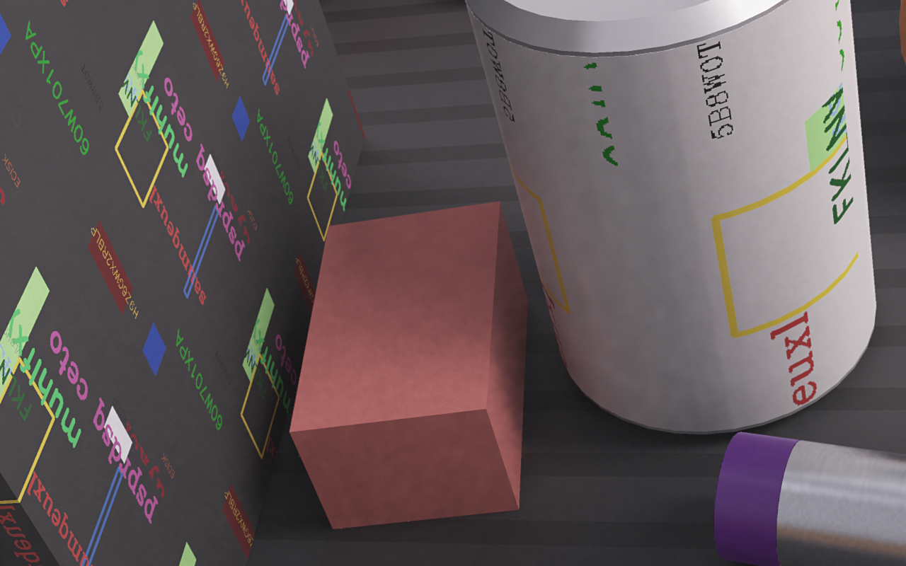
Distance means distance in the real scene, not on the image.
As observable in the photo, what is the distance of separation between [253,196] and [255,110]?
0.022m

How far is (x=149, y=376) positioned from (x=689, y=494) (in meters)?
0.117

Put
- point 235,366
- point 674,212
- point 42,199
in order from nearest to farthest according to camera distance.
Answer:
point 42,199 → point 674,212 → point 235,366

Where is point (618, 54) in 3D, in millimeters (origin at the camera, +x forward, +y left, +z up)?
(283, -29, 41)

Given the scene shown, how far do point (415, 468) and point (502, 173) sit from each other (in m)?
0.123

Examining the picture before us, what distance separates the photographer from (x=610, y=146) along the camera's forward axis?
29.8cm

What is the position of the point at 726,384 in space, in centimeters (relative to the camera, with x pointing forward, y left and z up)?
(33.6, -5.8, -2.2)

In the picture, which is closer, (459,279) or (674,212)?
(674,212)

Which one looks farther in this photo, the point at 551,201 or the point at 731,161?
the point at 551,201

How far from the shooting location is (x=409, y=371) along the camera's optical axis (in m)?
0.342

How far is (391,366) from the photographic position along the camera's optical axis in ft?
1.129

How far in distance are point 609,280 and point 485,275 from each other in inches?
1.70

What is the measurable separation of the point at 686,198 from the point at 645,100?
2.4 centimetres

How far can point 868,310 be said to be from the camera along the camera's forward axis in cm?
35.1

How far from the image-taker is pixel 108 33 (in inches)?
12.26

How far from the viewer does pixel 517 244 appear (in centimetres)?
41.7

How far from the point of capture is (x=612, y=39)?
283mm

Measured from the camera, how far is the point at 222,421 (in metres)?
0.349

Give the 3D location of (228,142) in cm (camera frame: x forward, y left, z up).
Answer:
(36.6, 5.2, 3.2)

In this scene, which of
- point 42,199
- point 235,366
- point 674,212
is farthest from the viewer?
point 235,366

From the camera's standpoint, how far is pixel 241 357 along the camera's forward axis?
0.362m

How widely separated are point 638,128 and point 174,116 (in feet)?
0.342
